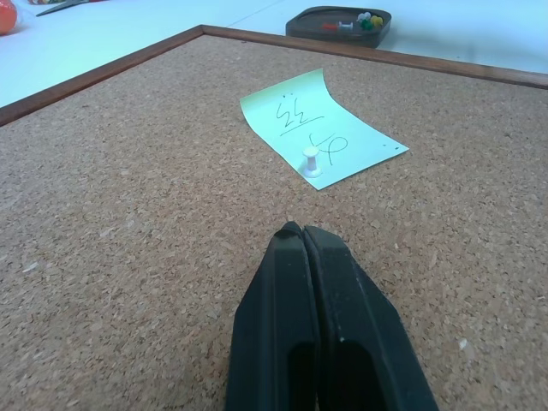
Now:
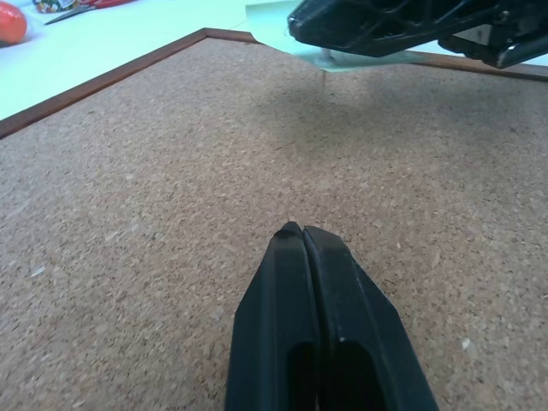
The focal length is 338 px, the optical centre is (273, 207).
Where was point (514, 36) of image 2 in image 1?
moved
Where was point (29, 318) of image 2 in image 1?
[21, 314]
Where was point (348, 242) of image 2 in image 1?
[347, 242]
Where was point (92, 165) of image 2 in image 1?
[86, 160]
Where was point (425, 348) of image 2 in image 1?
[423, 349]
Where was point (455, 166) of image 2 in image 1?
[451, 169]
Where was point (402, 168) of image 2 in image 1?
[399, 169]
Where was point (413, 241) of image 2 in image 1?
[410, 242]
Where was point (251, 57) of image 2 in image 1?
[248, 56]
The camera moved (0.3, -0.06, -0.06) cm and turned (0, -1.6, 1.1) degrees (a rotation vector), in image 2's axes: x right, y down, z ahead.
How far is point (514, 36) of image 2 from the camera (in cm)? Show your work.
Same point in image 1: it moved, so can't triangulate
Estimated depth ≈ 11.8 cm
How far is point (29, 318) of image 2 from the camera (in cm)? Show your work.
Same point in image 1: (21, 314)
Lens distortion: small
With the camera's turn undone = (21, 314) rotated by (0, 1.6, -1.1) degrees = (37, 316)
Shift in x = 37 - 29 = 8 px, too small to triangulate
Estimated depth ≈ 10.1 cm
